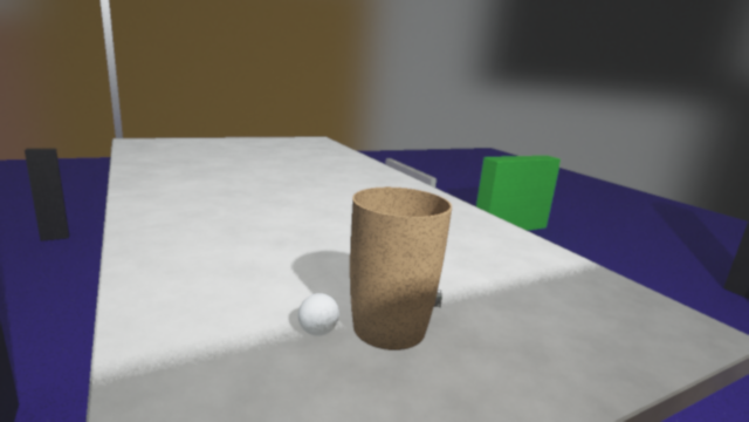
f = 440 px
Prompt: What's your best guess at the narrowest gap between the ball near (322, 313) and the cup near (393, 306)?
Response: 1.2 centimeters.

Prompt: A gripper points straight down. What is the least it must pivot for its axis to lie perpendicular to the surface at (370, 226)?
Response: 90 degrees.

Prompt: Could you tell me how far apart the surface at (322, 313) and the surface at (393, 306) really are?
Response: 6.8 centimeters.

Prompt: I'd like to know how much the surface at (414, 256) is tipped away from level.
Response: 89 degrees.

